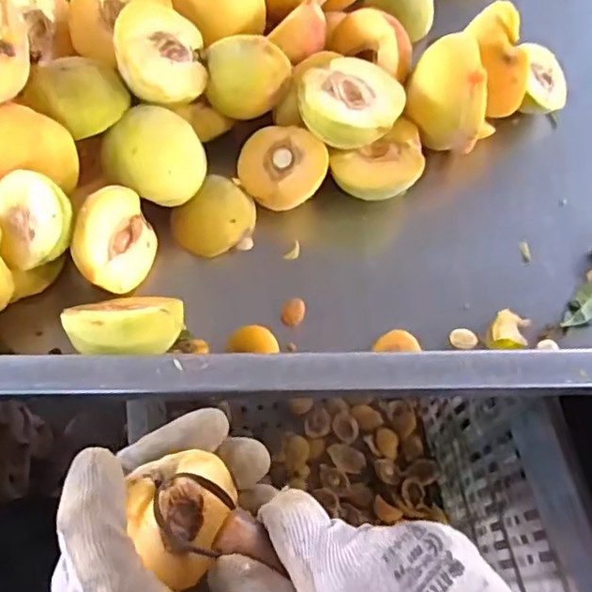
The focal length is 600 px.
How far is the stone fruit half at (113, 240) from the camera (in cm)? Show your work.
Opposite edges: (115, 185), (115, 295)
Real size ≈ 6.7 cm
Apparent size = 295 − 185 = 110 px
Distance from the camera = focal length × real size / apparent size = 600 × 6.7 / 110 = 36.5 cm
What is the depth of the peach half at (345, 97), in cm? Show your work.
Opposite edges: (298, 103), (405, 103)
Real size ≈ 6.9 cm
Apparent size = 405 − 298 = 107 px
Distance from the camera = focal length × real size / apparent size = 600 × 6.9 / 107 = 38.7 cm
